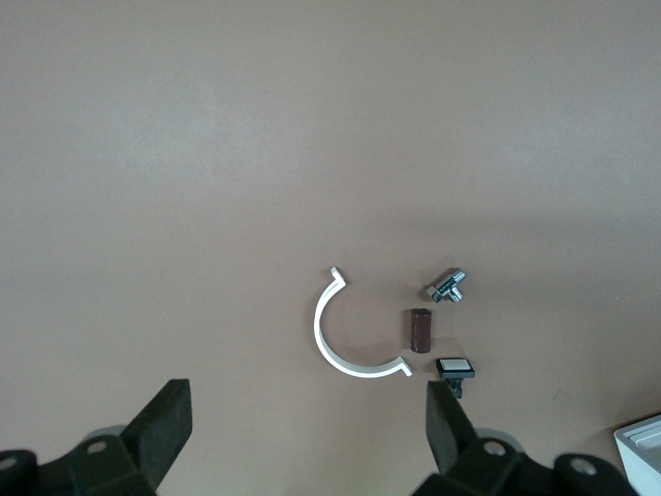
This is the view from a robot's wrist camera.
Operator: What's farther from the viewpoint: pixel (196, 148) or pixel (379, 470)?
(A) pixel (379, 470) (B) pixel (196, 148)
Robot: (A)
Operator: what depth is pixel (624, 196) at
(A) 57.5 centimetres (B) 38.0 centimetres
Robot: (A)
Operator: Tell me the distance from the camera to pixel (533, 231).
(A) 38.4 centimetres (B) 88.8 centimetres (C) 134.9 centimetres (D) 58.4 centimetres
Robot: (D)
